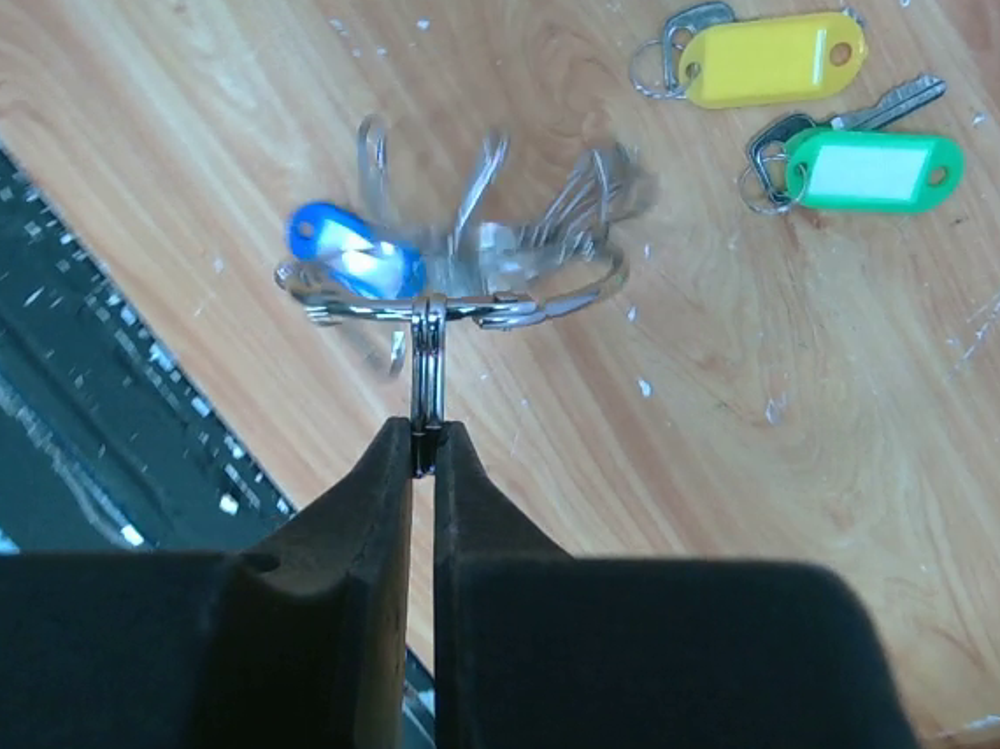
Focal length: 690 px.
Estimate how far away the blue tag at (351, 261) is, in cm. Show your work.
True size ≈ 2.0 cm
Endpoints: (341, 282), (371, 226)
Size in the image = √((371 - 341)² + (282 - 226)²) = 64 px
Distance from the camera = focal length · true size / size in the image = 690 · 2.0 / 64 = 21.6 cm
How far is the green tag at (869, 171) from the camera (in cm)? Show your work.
True size ≈ 4.9 cm
Endpoints: (787, 166), (960, 177)
Size in the image = √((960 - 787)² + (177 - 166)²) = 173 px
Distance from the camera = focal length · true size / size in the image = 690 · 4.9 / 173 = 19.5 cm
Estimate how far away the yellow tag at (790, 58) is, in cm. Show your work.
True size ≈ 4.9 cm
Endpoints: (680, 71), (865, 50)
Size in the image = √((865 - 680)² + (71 - 50)²) = 186 px
Distance from the camera = focal length · true size / size in the image = 690 · 4.9 / 186 = 18.2 cm
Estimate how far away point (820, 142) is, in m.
0.19
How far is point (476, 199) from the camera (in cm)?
21.5
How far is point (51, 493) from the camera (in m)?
0.28
